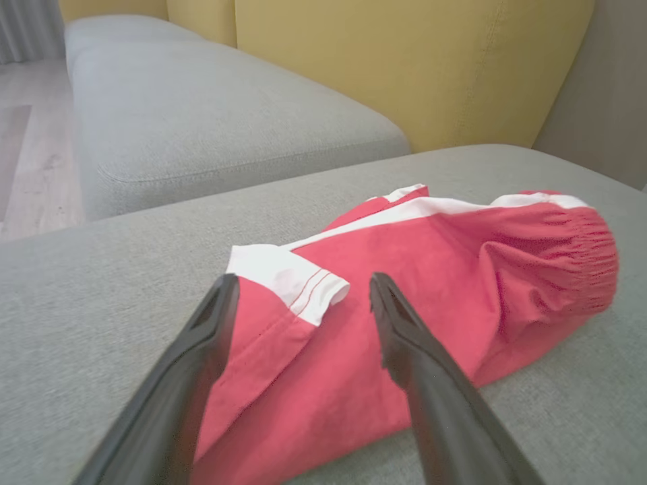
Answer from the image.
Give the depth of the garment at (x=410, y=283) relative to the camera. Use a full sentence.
Seen from the camera, the garment at (x=410, y=283) lies at a depth of 179 millimeters.

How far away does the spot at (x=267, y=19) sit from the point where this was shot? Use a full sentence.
Looking through the camera, the spot at (x=267, y=19) is about 1085 millimeters away.

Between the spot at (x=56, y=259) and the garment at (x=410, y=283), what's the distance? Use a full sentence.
The actual distance between the spot at (x=56, y=259) and the garment at (x=410, y=283) is close to 238 millimeters.

